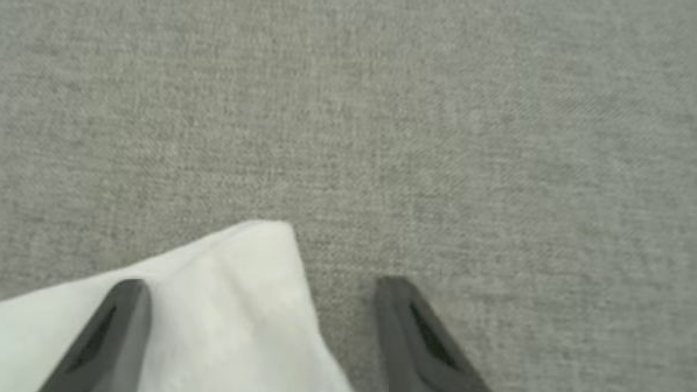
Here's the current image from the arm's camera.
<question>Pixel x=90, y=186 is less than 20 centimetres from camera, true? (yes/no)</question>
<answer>Yes.</answer>
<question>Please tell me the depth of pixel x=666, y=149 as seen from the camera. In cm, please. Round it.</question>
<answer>13 centimetres.</answer>
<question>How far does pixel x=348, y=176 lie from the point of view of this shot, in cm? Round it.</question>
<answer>11 centimetres.</answer>
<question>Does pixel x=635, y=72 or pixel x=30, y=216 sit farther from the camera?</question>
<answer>Pixel x=635, y=72.</answer>
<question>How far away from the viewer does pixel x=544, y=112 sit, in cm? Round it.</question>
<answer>13 centimetres.</answer>
